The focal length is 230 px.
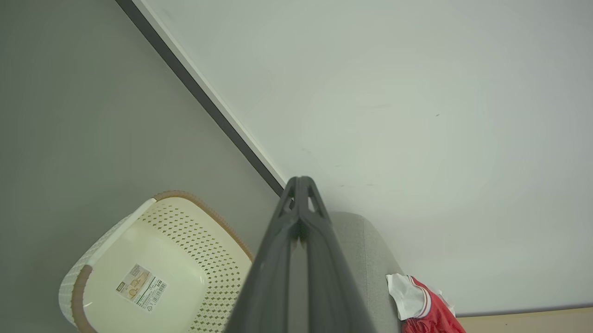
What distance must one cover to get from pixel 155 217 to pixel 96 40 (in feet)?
1.365

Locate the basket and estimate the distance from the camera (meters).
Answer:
(138,259), 0.431 meters

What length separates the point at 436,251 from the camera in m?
0.947

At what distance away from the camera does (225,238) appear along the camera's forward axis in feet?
1.507

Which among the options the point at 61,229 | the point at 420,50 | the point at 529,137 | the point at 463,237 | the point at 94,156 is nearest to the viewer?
the point at 61,229

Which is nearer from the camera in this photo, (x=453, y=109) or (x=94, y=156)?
(x=94, y=156)

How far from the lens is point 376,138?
0.650m

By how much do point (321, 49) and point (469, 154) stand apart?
0.517 metres

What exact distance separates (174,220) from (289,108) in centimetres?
40.6

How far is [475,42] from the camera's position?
1.518 feet

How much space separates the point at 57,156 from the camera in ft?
1.178

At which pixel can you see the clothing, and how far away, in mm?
(419, 300), 554 mm

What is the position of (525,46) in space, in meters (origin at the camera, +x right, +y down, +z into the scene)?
(0.489, -0.284, 0.449)

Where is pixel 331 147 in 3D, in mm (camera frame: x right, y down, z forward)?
(102, -94, 694)

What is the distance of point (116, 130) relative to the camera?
45.3 centimetres

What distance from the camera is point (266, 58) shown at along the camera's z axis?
55.4 cm

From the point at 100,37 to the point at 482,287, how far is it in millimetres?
1739

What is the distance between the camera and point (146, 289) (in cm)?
42.8

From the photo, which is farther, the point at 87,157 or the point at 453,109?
the point at 453,109
